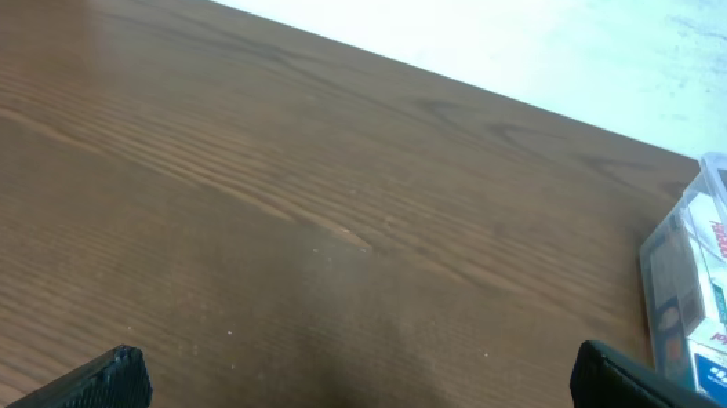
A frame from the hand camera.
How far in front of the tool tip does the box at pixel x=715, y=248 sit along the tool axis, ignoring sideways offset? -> 20.3 centimetres
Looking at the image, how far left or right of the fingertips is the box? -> 26.2 centimetres to the right
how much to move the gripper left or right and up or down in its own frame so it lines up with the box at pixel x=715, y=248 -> 26.2 centimetres to the right, 9.4 centimetres down
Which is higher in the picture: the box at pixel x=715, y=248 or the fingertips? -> the box at pixel x=715, y=248
